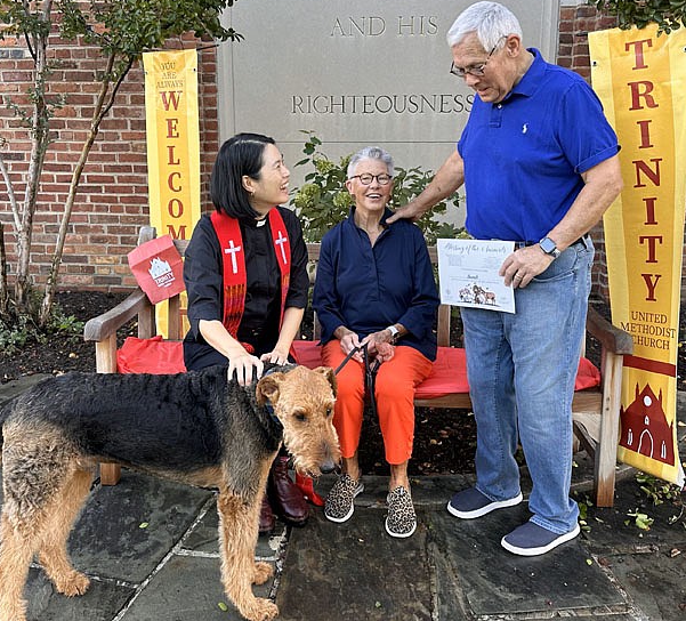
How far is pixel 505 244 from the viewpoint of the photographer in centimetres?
270

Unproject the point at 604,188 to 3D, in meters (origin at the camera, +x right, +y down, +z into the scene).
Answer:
(0.98, -0.46, 2.51)

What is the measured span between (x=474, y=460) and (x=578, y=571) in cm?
104

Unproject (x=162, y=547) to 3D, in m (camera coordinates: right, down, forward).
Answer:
(-0.79, 1.03, 2.91)

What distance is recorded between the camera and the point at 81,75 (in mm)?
6226

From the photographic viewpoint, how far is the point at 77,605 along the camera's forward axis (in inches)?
99.7

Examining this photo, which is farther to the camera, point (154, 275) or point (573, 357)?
point (154, 275)

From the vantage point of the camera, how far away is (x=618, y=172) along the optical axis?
2514 mm

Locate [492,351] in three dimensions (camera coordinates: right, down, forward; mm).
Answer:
(669, 181, 2994)

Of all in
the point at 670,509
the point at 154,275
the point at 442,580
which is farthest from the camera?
the point at 154,275

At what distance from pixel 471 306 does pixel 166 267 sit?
1881 mm

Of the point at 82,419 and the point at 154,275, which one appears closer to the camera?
the point at 82,419

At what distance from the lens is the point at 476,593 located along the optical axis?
2.63 m

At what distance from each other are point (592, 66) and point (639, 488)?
6.96 ft

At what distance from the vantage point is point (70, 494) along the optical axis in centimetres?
258

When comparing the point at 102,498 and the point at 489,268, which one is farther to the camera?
the point at 102,498

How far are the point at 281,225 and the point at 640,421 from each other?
198 cm

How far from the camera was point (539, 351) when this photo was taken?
2.75 meters

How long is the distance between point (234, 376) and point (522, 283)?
1.19 meters

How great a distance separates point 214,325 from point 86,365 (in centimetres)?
262

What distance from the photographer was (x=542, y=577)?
2.73 meters

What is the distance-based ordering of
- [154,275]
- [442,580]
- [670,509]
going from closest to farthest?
1. [442,580]
2. [670,509]
3. [154,275]

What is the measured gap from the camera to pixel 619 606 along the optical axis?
2539mm
